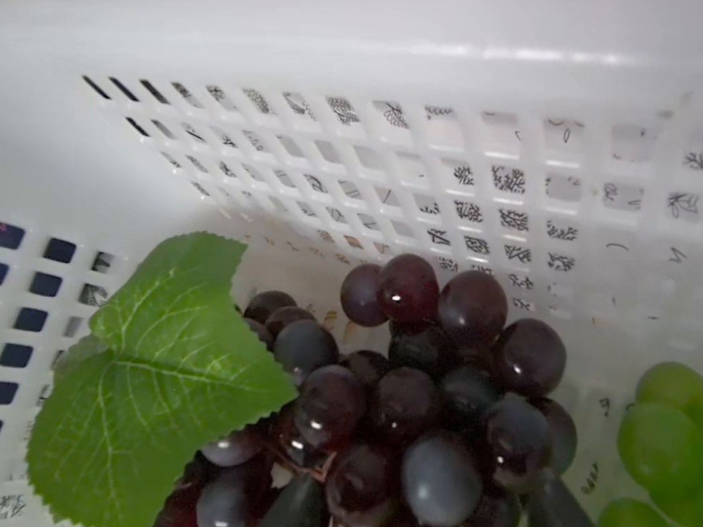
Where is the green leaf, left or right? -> left
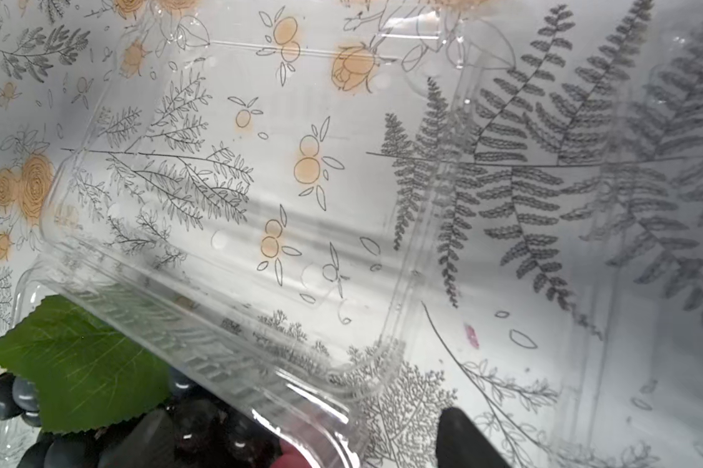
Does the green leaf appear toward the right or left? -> left
